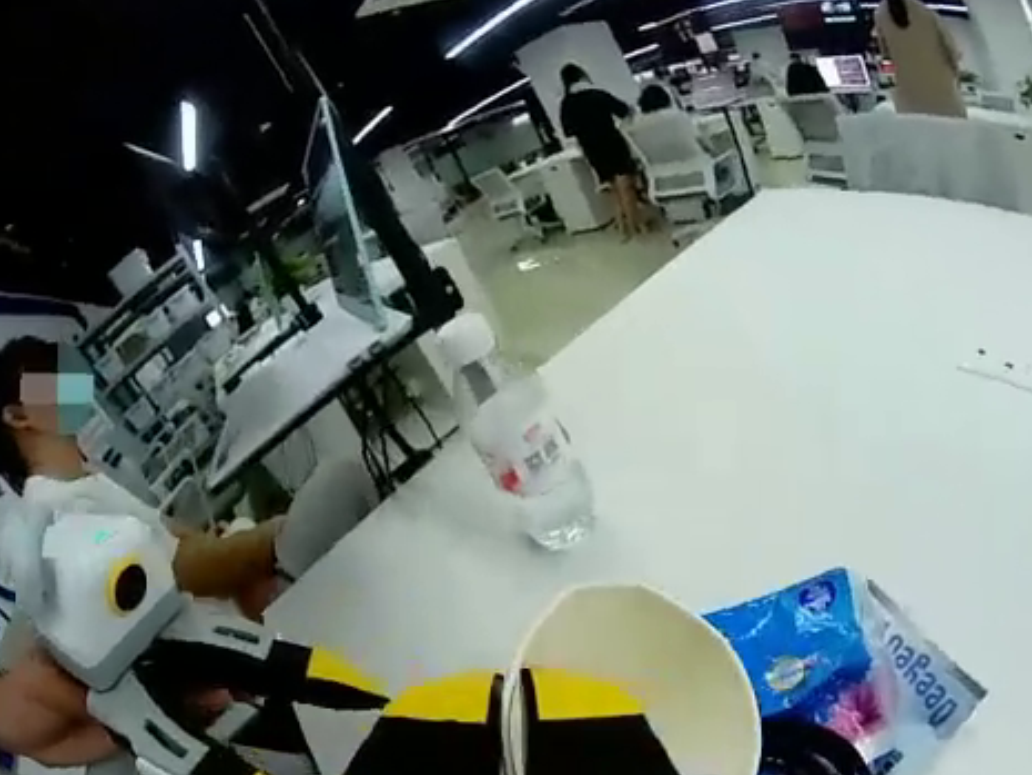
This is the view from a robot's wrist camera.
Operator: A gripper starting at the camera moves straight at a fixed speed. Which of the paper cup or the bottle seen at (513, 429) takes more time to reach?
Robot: The bottle
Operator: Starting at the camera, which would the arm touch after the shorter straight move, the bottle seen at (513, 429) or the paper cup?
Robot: The paper cup
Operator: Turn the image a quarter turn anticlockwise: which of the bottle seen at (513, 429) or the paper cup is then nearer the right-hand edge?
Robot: The paper cup
